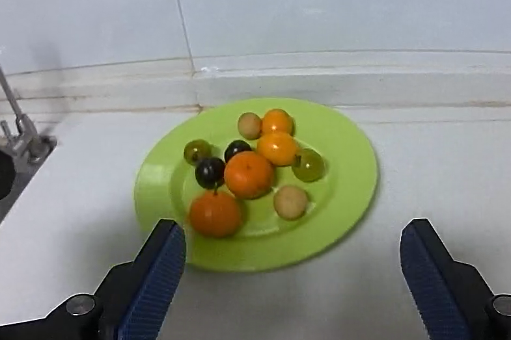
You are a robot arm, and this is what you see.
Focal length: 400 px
* **the orange at pixel (248,173) width, estimated:** 43 millimeters
* **breadth of the green plate:** 217 millimeters
* **the orange at pixel (248,173) depth estimate:** 332 millimeters
